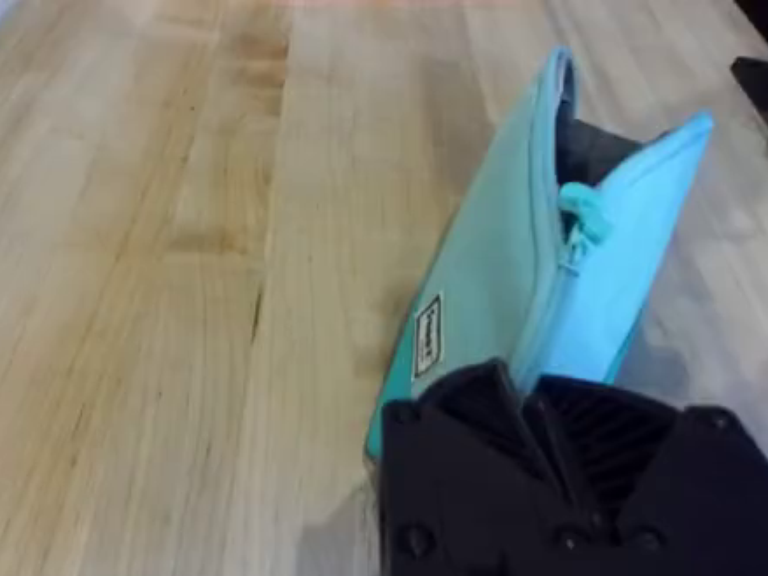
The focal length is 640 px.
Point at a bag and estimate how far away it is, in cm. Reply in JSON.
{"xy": [529, 300], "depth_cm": 21.1}
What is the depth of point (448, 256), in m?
0.26
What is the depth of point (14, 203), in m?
0.30
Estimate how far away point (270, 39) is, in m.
0.44
